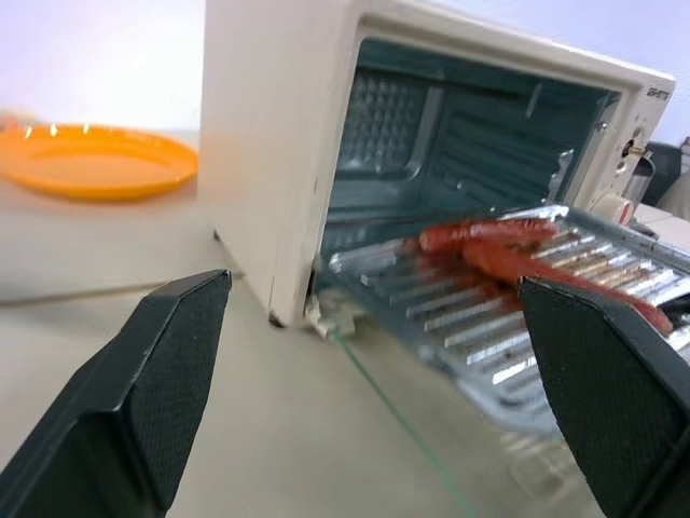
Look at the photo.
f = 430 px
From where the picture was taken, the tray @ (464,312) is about 22 centimetres away.
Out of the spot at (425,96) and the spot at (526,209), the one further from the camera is the spot at (425,96).
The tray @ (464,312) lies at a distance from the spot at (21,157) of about 49 centimetres.
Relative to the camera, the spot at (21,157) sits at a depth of 45 centimetres.
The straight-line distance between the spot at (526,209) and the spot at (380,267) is 16 centimetres.
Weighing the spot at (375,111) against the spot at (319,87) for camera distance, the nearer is the spot at (319,87).
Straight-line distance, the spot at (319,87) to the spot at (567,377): 17 centimetres.
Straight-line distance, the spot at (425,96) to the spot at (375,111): 6 centimetres.
